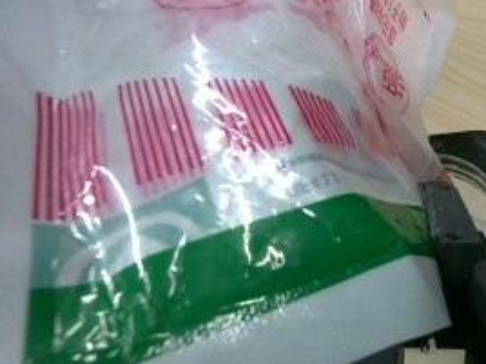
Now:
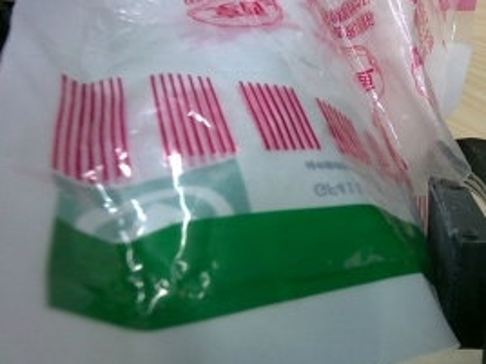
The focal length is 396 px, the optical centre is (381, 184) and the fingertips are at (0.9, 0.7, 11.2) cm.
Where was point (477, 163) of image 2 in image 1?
[484, 159]
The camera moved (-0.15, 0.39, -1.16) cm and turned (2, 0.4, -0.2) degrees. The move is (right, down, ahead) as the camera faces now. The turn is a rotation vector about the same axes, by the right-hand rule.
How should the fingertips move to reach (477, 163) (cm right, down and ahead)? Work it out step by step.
Match in image 1: (484, 159)
Lens distortion: small
Corrected for the turn = (484, 159) rotated by (-2, -0.4, 0.2) degrees = (481, 173)
Parallax in y = 173 - 163 = 10 px
Pixels from centre = 173 - 184 = -11 px
Depth = (focal length × move down - pixels from centre × move ahead) / parallax = (396 × 0.39 - (-11) × (-1.16)) / 10 = (154.44 - 12.76) / 10 = 141.68 / 10 = 14.2 cm
Right of the camera = (x - centre x) × depth / focal length = (477 - 381) × 14.2 / 396 = 3.4 cm
Down from the camera = (y - centre y) × depth / focal length = (163 - 184) × 14.2 / 396 = -0.8 cm
Offset = (right, down, depth) - fingertips = (3.4, -0.8, 14.2) - (0.9, 0.7, 11.2) = (2.5, -1.5, 3.0) cm
Between the fingers? no
